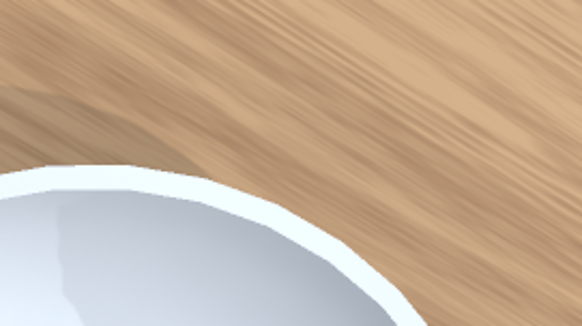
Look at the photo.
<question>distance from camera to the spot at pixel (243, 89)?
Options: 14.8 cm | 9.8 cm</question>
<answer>14.8 cm</answer>
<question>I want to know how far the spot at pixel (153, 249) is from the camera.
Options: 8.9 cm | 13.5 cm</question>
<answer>13.5 cm</answer>
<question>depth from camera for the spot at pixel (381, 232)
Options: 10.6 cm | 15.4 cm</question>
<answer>15.4 cm</answer>
